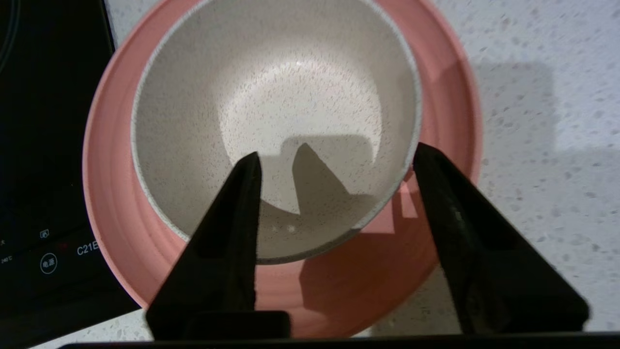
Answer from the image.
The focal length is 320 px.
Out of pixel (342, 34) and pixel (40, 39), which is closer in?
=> I'd say pixel (342, 34).
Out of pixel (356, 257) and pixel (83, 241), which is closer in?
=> I'd say pixel (356, 257).
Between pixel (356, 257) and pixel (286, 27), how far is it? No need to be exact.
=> Looks like 12 centimeters.
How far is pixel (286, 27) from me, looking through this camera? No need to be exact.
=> Depth: 15 centimeters.
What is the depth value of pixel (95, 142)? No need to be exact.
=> The depth is 17 centimeters.
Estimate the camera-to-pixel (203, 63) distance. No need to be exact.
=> Maybe 16 centimeters.
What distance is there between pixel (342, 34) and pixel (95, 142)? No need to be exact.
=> Somewhere around 14 centimeters.
